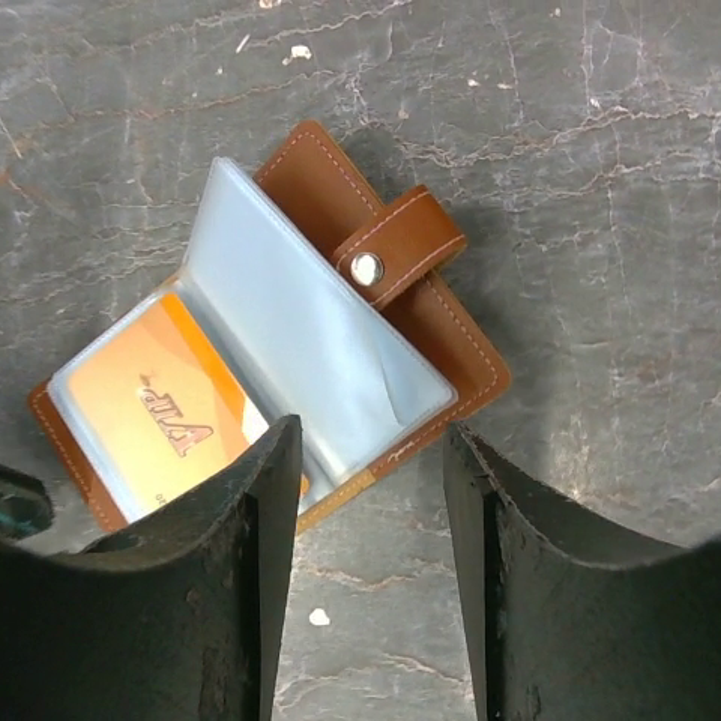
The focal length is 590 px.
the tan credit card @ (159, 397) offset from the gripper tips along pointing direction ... 42 mm
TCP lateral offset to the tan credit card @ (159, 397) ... 75 mm to the left
